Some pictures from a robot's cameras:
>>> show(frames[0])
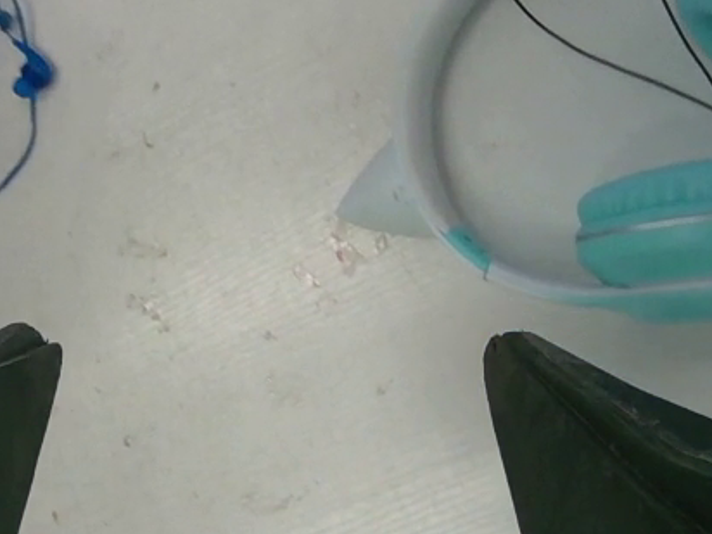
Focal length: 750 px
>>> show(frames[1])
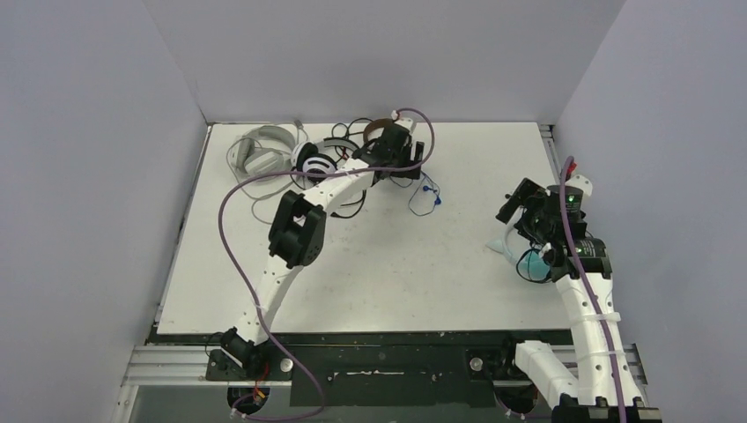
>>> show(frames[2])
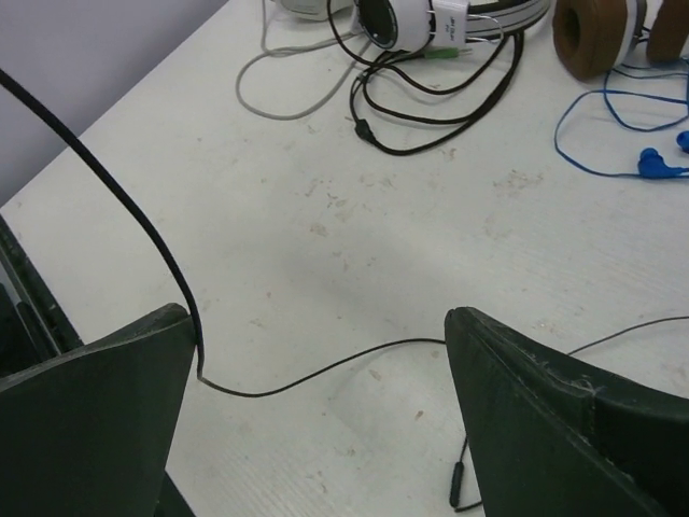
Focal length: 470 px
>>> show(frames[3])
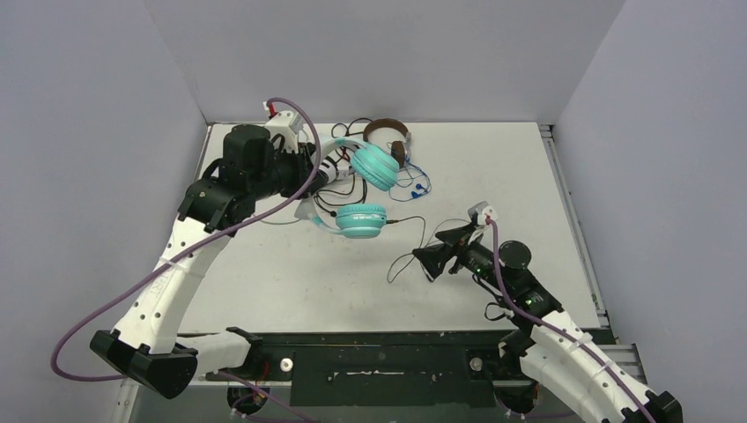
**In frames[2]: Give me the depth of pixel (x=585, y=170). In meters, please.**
0.368 m

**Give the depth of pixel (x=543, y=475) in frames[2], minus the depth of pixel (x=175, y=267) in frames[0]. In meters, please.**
-0.292 m

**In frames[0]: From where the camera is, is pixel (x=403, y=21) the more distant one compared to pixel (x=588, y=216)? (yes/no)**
yes

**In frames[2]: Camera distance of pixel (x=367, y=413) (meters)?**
0.323 m

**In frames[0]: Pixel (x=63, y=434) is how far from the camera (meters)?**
0.393 m

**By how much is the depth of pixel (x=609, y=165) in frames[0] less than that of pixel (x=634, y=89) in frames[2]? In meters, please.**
0.057 m

